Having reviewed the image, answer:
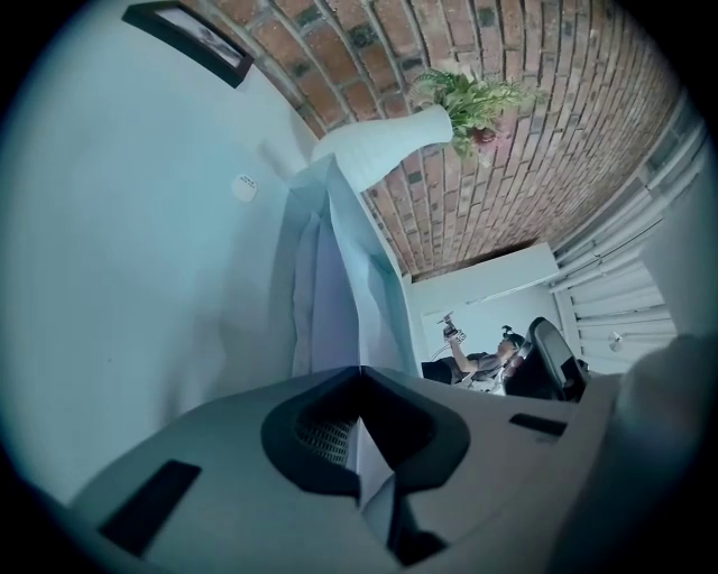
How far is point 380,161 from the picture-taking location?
20.5cm

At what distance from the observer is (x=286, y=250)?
0.439 ft

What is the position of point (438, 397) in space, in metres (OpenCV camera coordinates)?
(0.035, 0.050, 0.064)

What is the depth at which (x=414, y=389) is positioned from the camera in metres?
0.07

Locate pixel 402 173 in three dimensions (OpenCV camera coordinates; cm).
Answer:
(12.3, -32.7, 43.1)

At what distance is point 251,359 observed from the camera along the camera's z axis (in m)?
0.08

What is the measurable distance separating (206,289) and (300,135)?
0.29 meters

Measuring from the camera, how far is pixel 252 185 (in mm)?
111

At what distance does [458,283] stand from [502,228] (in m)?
0.52

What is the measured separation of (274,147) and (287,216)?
0.10 m

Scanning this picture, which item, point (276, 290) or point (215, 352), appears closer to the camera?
point (215, 352)

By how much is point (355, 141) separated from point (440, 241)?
2.738ft

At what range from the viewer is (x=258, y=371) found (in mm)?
81

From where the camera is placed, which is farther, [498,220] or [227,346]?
[498,220]

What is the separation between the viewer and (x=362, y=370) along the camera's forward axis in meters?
0.10

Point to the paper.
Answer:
[325, 290]

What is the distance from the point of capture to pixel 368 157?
0.20m

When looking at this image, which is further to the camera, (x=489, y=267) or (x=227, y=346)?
(x=489, y=267)
